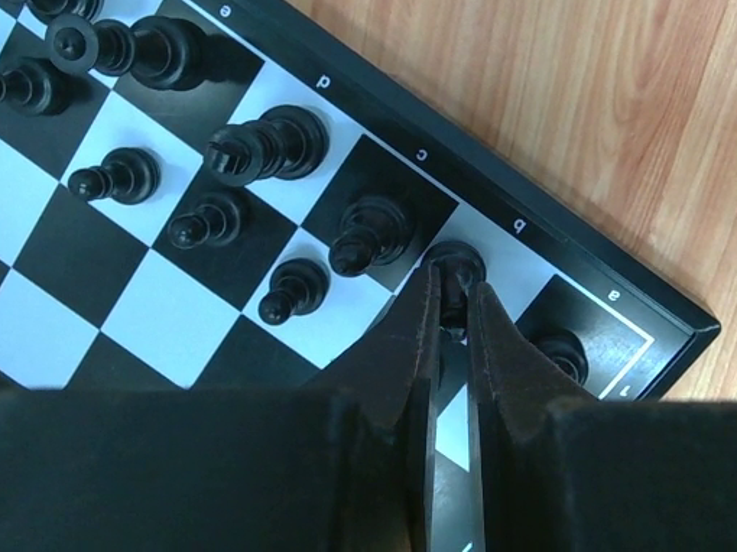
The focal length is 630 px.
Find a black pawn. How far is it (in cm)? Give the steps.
Location: (125, 179)
Endpoints: (70, 176), (158, 176)
Apparent span = 158 - 70 = 88 px
Real span ≈ 2.2 cm
Depth = focal length * real span / apparent span = 630 * 2.2 / 88 = 15.8 cm
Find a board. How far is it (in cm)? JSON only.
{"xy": [15, 285], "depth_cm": 18.2}
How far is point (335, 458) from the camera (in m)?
0.04
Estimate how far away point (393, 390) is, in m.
0.08
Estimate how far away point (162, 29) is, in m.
0.15
